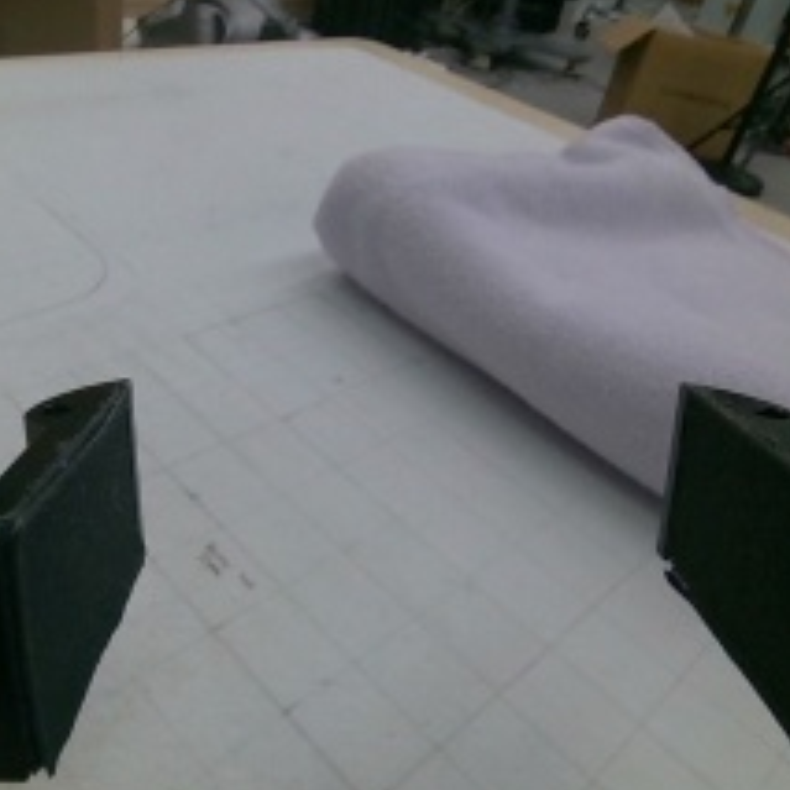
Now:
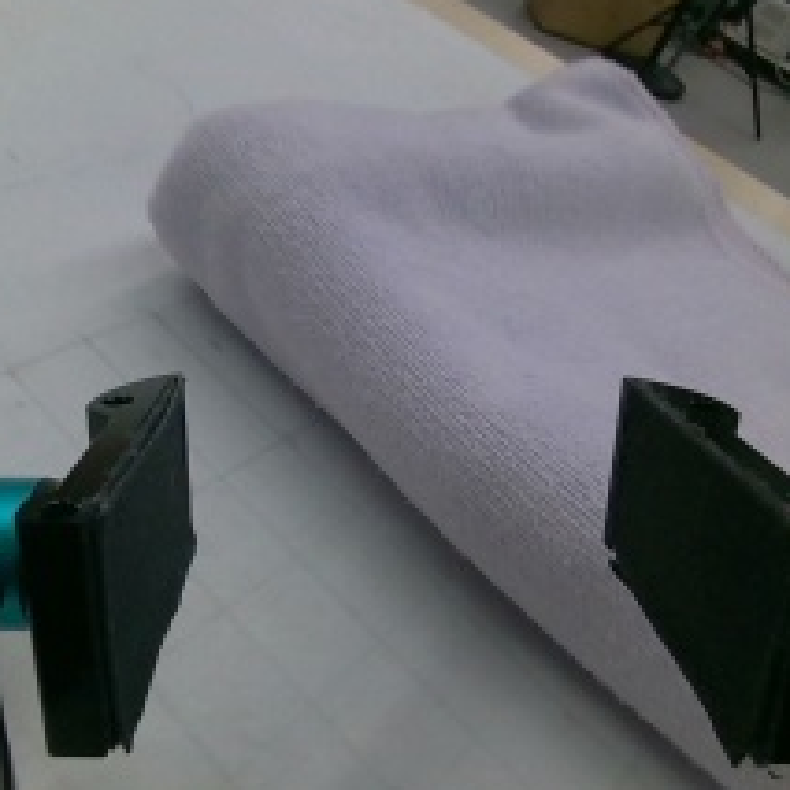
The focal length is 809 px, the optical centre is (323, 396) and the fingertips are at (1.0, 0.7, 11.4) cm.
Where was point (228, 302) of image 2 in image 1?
[370, 274]
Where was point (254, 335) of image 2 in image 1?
[386, 296]
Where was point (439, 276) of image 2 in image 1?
[512, 245]
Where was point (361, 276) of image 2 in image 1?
[459, 240]
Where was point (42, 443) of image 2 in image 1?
[258, 357]
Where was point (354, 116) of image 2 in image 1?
[447, 153]
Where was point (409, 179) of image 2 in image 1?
[488, 186]
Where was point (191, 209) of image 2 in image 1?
[344, 215]
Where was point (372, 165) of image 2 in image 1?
[462, 177]
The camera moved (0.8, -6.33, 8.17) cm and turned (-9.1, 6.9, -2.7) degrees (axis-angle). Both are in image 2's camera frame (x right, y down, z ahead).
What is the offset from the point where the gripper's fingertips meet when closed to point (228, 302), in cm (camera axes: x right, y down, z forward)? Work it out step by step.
Same point in image 1: (370, 274)
Lens distortion: small
With the camera's turn undone = (370, 274) rotated by (9.1, -6.9, 2.7) degrees = (281, 138)
Disparity in y = 138 - 302 = -164 px
Pixels from centre = 138 - 396 = -258 px
Depth = (focal length * move down - pixels from centre * move ahead) / disparity = (809 * (-6.33) - (-258) * 8.17) / (-164) = (-5120.97 - (-2107.86)) / (-164) = -3013.11 / (-164) = 18.4 cm
Right of the camera = (x - centre x) * depth / focal length = (228 - 323) * 18.4 / 809 = -2.2 cm
Down from the camera = (y - centre y) * depth / focal length = (302 - 396) * 18.4 / 809 = -2.1 cm
Offset = (right, down, depth) - fingertips = (-2.2, -2.1, 18.4) - (1.0, 0.7, 11.4) = (-3.2, -2.8, 7.0) cm
Between the fingers? no
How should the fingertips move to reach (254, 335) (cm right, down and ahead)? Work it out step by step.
Same point in image 1: (386, 296)
Lens distortion: small
With the camera's turn undone = (386, 296) rotated by (9.1, -6.9, 2.7) degrees = (297, 163)
Disparity in y = 163 - 335 = -172 px
Pixels from centre = 163 - 396 = -233 px
Depth = (focal length * move down - pixels from centre * move ahead) / disparity = (809 * (-6.33) - (-233) * 8.17) / (-172) = (-5120.97 - (-1903.61)) / (-172) = -3217.36 / (-172) = 18.7 cm
Right of the camera = (x - centre x) * depth / focal length = (254 - 323) * 18.7 / 809 = -1.6 cm
Down from the camera = (y - centre y) * depth / focal length = (335 - 396) * 18.7 / 809 = -1.4 cm
Offset = (right, down, depth) - fingertips = (-1.6, -1.4, 18.7) - (1.0, 0.7, 11.4) = (-2.6, -2.1, 7.3) cm
Between the fingers? no
